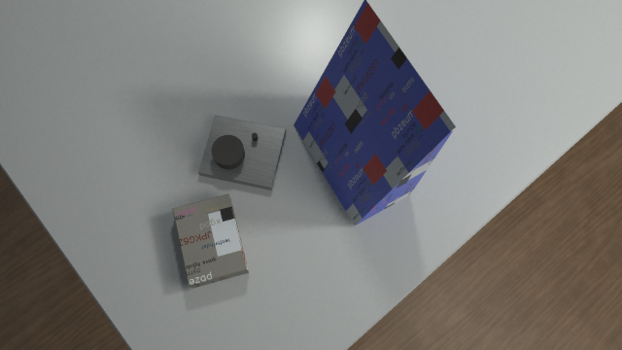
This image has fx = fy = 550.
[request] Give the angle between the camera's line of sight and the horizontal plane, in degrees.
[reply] about 71 degrees
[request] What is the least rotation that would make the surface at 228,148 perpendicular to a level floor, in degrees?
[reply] about 90 degrees
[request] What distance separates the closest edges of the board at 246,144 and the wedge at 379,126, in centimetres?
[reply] about 1.0 centimeters
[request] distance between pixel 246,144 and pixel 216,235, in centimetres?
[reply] about 9.9 centimeters
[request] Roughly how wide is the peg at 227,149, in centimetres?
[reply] about 3.1 centimeters
